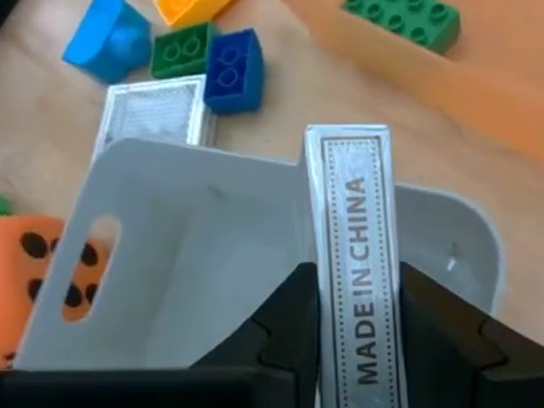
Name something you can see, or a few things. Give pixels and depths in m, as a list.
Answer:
- grey tray (168, 250): 0.261 m
- card box (355, 277): 0.087 m

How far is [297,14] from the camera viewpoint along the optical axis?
0.252 metres

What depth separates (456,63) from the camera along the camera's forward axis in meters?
0.234

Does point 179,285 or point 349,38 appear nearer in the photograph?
point 349,38

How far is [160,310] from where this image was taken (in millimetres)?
264

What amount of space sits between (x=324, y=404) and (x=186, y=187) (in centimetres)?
18.5

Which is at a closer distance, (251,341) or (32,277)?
(251,341)

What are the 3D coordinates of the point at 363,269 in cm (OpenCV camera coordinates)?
(1.9, 1.3, 8.8)

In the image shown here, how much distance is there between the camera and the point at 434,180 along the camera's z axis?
8.84 inches

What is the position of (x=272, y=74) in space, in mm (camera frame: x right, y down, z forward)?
(1, -87, 291)

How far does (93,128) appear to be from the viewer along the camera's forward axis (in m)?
0.358

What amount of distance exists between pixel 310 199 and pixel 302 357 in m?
0.037

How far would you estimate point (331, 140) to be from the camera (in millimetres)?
92

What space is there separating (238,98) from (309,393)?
0.744ft

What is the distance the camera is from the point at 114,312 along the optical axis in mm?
238

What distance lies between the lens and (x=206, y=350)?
25.7 cm

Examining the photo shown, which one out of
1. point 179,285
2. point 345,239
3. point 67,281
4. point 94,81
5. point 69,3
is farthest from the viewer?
point 69,3

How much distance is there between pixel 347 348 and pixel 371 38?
0.171 meters
